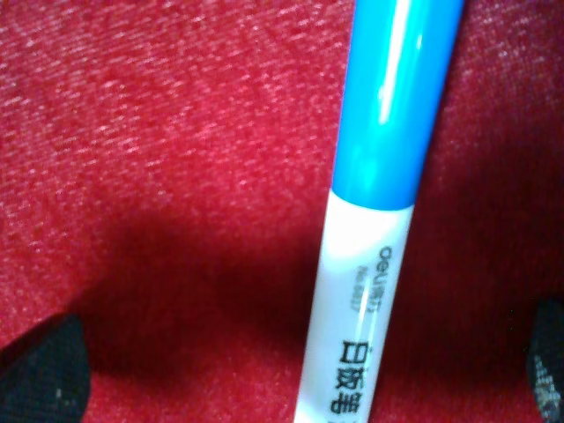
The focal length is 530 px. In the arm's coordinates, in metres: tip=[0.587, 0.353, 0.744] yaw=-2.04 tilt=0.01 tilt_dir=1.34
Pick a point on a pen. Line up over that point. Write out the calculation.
Pen: at (402, 40)
Where the gripper would land: (301, 345)
Gap right in the picture ≈ 0.013 m
Gap up in the picture ≈ 0.068 m
Picture right, in the arm's axes = (cos(yaw), sin(yaw)) = (cos(-2.04), sin(-2.04)) = (-0.452, -0.892)
Picture up, in the arm's axes = (-sin(yaw), cos(yaw)) = (0.892, -0.452)
Move = gap right × picture right + gap up × picture up = 0.013 × (-0.452, -0.892) + 0.068 × (0.892, -0.452) = (0.055, -0.042) m
New position = tip + move = (0.587, 0.353) + (0.055, -0.042) = (0.642, 0.311) m
Distance to move = √(0.055² + (-0.042)²) = 0.069 m
Lined up before the move (within 0.02 m)? 0.069 ≥ 0.02, so no
